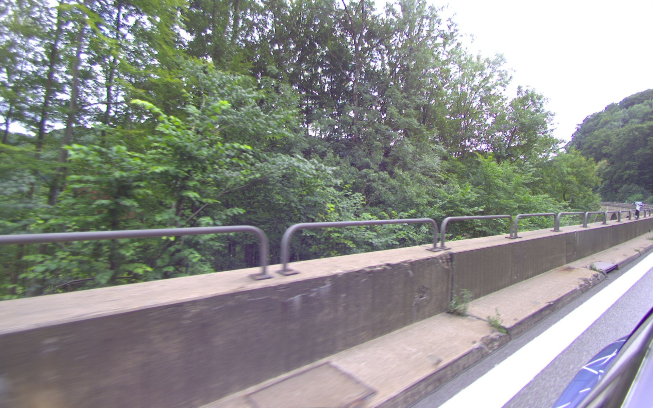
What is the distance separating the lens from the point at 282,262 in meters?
17.5

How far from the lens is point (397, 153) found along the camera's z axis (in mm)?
19700

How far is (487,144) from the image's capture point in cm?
3178

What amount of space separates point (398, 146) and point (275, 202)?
10.2 m

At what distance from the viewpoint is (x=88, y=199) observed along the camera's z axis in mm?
6110

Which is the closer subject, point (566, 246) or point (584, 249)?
point (566, 246)

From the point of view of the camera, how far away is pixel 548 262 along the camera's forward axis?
21.3 ft

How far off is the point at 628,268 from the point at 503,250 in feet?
16.6

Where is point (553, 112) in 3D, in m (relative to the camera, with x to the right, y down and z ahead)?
(18.90, -6.92, 27.56)

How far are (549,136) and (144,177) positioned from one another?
34.1 meters

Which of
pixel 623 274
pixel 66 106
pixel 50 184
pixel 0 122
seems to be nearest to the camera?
pixel 623 274

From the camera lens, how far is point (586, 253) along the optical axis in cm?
838

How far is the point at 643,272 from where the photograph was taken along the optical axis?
736 cm

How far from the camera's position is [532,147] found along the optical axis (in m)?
36.7

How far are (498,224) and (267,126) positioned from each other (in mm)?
19875

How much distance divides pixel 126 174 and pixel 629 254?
12.3 metres

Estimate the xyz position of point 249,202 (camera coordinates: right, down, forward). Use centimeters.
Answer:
(-256, 8, 1185)

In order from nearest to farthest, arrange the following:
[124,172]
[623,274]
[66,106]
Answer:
[124,172] → [623,274] → [66,106]

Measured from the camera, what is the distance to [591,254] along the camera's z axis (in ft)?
28.6

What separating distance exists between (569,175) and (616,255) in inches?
1200

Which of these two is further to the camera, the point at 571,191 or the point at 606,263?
the point at 571,191

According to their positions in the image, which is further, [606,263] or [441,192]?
[441,192]

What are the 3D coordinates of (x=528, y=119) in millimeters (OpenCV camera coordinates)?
(16432, -6157, 26850)
